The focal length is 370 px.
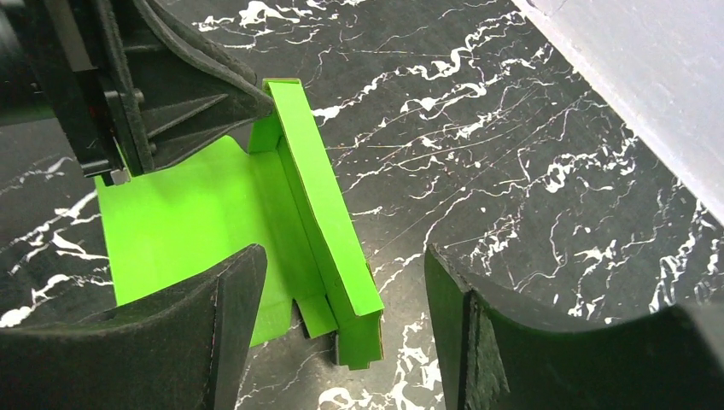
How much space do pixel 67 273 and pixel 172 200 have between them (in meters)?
0.074

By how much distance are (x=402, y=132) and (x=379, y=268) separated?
136 millimetres

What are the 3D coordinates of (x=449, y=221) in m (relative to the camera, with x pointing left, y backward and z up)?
(-0.077, -0.329, -0.011)

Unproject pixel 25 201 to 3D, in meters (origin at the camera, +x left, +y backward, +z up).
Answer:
(0.213, -0.231, 0.005)

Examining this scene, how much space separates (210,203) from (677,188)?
539 mm

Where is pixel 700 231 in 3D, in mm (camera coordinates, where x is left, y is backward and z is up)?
(-405, -438, -28)

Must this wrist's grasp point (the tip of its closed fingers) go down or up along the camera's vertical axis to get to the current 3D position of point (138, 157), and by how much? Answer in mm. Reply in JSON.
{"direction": "up", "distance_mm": 41}

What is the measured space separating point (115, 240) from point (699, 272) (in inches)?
22.23

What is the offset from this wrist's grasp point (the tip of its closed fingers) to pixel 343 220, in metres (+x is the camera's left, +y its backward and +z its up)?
(0.003, -0.057, 0.011)

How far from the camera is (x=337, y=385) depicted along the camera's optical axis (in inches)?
9.74

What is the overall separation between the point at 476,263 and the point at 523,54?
0.994ft

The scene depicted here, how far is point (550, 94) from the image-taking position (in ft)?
1.478

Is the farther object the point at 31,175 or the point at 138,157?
the point at 31,175

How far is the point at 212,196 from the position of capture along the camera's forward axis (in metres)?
0.270

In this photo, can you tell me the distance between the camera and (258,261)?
139mm

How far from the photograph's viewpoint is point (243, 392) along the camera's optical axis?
229 millimetres

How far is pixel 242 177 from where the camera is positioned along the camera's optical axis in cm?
28.3

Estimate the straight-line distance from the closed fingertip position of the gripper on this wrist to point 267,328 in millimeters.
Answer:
129

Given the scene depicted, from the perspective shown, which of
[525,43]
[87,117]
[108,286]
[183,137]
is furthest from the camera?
[525,43]

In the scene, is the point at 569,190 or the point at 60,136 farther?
the point at 569,190

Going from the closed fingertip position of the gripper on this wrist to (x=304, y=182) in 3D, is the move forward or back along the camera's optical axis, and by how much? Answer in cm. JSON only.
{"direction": "forward", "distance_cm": 5.8}

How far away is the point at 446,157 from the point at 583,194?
0.167 meters

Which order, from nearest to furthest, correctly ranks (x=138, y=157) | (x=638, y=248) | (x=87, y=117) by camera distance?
(x=87, y=117)
(x=138, y=157)
(x=638, y=248)

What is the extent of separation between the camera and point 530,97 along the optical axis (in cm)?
43.5

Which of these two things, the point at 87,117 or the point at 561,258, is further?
the point at 561,258

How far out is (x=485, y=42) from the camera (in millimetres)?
450

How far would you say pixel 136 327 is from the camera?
0.216 feet
